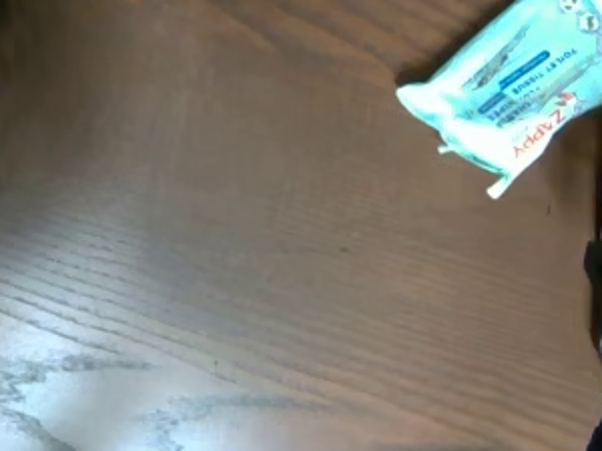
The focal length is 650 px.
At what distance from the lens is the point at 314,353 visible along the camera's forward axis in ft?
1.218

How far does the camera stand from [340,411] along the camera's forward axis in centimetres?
37.9

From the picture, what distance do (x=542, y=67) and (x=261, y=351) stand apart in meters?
0.213

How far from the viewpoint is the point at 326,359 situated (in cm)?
37.3

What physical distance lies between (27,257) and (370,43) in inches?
8.43

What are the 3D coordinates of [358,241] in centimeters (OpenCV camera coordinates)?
(3.1, 0.9, 36.7)

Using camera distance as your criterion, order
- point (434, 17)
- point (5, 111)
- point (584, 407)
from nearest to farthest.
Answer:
point (5, 111) < point (434, 17) < point (584, 407)

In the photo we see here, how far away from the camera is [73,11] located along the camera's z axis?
31.9cm

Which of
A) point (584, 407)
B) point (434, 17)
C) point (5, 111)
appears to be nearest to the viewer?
point (5, 111)

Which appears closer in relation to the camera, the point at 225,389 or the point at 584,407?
the point at 225,389

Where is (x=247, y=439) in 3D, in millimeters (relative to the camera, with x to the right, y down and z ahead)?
(-31, 121, 371)

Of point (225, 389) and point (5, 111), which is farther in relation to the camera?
point (225, 389)

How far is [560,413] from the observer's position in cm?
40.8

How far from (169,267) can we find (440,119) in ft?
0.535

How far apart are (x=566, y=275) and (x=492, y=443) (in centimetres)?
11.1

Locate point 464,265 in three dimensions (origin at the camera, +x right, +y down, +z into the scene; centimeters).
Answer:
(9.4, 2.3, 38.2)

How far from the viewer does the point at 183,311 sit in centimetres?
35.3

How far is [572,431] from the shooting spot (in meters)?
0.412

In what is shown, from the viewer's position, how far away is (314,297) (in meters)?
0.366

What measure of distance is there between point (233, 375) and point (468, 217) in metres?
0.161

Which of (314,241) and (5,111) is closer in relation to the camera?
(5,111)

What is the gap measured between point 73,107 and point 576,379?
13.16 inches

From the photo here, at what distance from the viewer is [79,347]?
34.5 cm
